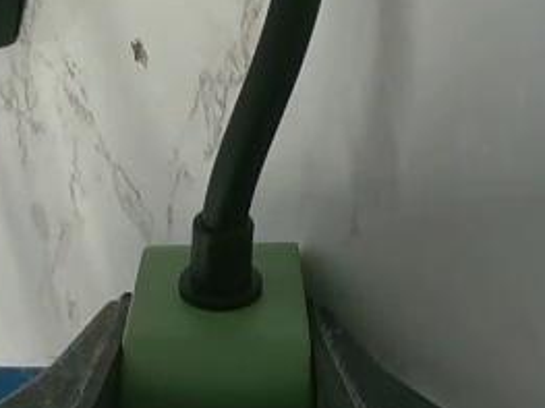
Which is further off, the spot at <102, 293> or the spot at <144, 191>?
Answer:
The spot at <102, 293> is further.
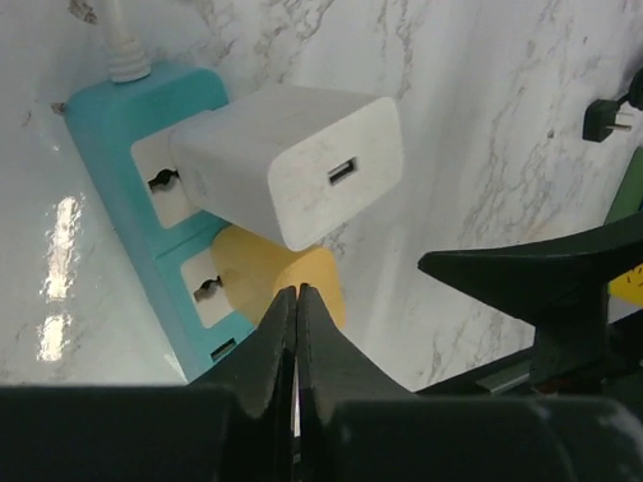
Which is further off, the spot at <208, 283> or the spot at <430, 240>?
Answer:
The spot at <430, 240> is further.
